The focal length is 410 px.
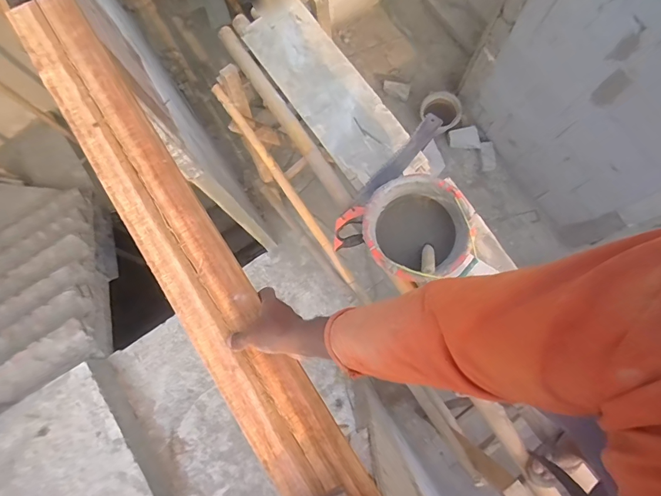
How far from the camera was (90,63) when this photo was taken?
26.34 inches

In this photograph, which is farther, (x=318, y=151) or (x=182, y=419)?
(x=182, y=419)

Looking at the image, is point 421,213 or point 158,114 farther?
point 421,213

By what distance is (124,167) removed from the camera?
63.5cm

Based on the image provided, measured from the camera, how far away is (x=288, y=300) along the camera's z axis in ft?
8.513

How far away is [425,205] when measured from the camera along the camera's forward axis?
116.7 centimetres

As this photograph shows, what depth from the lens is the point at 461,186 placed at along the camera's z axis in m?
2.782

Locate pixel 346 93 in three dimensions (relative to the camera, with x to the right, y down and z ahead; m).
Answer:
(0.054, -0.514, 1.364)

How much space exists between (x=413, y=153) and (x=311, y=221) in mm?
559

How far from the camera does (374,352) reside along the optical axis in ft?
1.367

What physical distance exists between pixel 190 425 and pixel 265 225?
4.377ft

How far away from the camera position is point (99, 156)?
0.640m

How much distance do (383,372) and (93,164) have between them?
21.40 inches

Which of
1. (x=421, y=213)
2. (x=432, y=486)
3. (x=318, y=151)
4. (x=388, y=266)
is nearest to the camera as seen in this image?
(x=388, y=266)

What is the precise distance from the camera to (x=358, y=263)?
249.5 cm

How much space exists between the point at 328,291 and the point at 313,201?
1.885 feet

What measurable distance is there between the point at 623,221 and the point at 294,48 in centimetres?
195.7

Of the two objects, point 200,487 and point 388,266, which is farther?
point 200,487

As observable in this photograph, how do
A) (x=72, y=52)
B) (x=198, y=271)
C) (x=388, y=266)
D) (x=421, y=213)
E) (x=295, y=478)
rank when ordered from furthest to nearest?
(x=421, y=213), (x=388, y=266), (x=72, y=52), (x=198, y=271), (x=295, y=478)

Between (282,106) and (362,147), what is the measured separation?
297 millimetres

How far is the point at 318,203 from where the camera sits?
2.561 meters

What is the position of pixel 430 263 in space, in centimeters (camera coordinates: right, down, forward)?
(26.3, 4.1, 106.4)

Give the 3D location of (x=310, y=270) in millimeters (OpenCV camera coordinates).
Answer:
(-129, 144, 2674)
